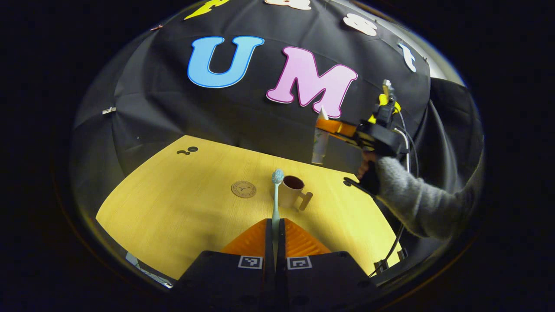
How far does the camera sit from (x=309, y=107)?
57.0cm

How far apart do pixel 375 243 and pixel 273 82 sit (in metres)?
0.865

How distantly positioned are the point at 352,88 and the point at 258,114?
0.472m

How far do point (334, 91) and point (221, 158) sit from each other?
0.628 m

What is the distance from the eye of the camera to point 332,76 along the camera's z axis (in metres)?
0.469

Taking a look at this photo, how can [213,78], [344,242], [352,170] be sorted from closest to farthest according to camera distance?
[344,242] < [213,78] < [352,170]

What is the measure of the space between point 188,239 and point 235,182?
30.3 centimetres

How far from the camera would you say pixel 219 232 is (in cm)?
29.7

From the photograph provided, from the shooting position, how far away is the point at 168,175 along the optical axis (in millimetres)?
402

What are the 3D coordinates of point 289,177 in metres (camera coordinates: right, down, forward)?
(0.042, 0.075, 0.463)

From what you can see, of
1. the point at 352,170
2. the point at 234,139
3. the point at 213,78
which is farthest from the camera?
the point at 352,170

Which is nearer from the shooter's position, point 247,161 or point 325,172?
point 247,161

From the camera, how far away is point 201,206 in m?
0.351

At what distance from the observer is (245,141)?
721mm

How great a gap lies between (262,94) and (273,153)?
1.226 ft

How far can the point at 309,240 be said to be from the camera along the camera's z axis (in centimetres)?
9.4

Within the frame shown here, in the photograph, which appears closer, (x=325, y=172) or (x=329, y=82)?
(x=329, y=82)

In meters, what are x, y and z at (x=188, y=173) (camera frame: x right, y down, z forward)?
(-0.341, 0.069, 0.457)

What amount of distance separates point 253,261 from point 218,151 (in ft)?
2.253

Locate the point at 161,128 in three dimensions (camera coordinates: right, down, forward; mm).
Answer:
(-671, -196, 576)

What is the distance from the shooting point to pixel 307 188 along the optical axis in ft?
1.957

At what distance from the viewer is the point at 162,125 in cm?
57.2
